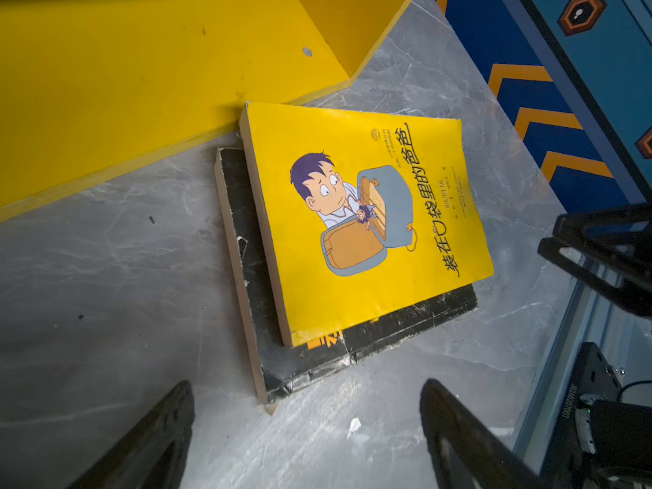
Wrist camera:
I'd like the distance from the camera to the point at (213, 280). 0.168 m
How far away does the small white scrap at (352, 424) sit from the point where this was shot? 0.189 m
Looking at this photo, is the point at (561, 49) or the point at (23, 139) farther from where the picture was taken? The point at (561, 49)
how far between the point at (76, 54) and the small white scrap at (352, 424) 0.276 m
Please compare the point at (316, 177) and the point at (476, 111) and say which is nearer to the camera. The point at (316, 177)
